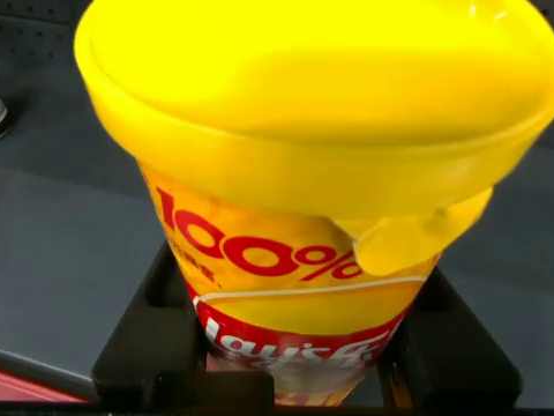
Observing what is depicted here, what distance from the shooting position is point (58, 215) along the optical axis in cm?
28.0

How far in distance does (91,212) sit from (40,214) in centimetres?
3.8

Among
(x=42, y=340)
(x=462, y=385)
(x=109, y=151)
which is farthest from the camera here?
(x=109, y=151)

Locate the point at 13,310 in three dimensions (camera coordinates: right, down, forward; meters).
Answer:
(-0.167, 0.065, 0.229)

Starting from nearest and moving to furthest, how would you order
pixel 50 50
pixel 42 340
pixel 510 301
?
pixel 42 340, pixel 510 301, pixel 50 50

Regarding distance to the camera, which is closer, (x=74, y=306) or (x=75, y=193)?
(x=74, y=306)

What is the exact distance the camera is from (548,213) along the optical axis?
1.037ft

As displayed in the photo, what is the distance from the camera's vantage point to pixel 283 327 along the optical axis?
68 mm

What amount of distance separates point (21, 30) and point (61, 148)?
0.564 ft

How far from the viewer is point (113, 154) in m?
0.33

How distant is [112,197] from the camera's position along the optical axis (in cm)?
29.6

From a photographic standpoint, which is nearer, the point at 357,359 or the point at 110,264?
the point at 357,359

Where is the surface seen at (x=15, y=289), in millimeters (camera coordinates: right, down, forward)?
(-172, 54, 238)

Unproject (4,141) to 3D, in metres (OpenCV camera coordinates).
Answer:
(-0.247, -0.060, 0.327)

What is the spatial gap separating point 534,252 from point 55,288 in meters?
0.34

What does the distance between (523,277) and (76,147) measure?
37.1cm

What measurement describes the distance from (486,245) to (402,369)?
24.7 centimetres

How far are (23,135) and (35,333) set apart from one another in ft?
0.66

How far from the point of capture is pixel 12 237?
0.866 ft

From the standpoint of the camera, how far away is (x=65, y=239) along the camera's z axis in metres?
0.27

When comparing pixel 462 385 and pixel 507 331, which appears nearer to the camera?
pixel 462 385

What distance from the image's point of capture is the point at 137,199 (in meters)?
0.30

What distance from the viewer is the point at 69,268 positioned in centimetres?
25.1
